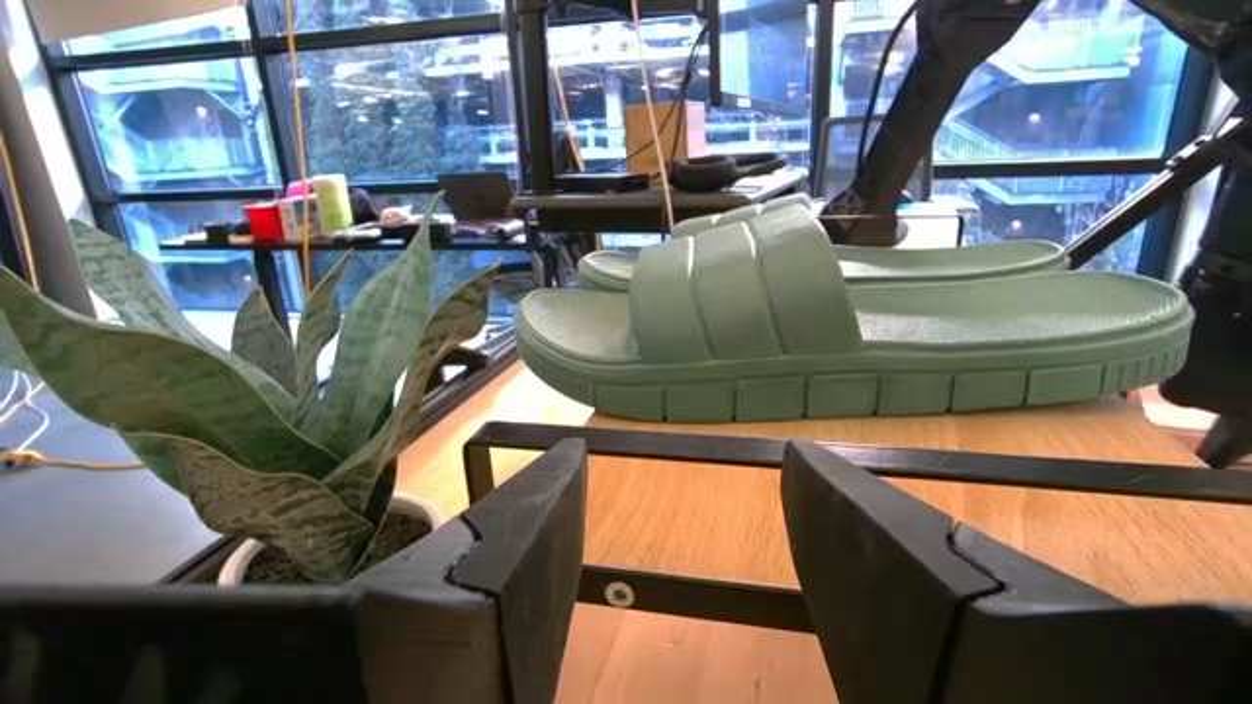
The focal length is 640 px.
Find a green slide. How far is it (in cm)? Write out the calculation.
Pixel: (810, 343)
Edge pixels: (517, 324), (1185, 299)
Size in pixels = √((1185 - 517)² + (324 - 299)²) = 668 px
Actual size ≈ 26.6 cm
Distance from the camera = focal length × actual size / size in pixels = 640 × 26.6 / 668 = 25.5 cm
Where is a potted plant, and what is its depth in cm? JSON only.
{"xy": [276, 450], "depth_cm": 23.7}
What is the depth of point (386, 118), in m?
3.214
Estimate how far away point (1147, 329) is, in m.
0.237
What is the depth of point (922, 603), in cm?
6.5
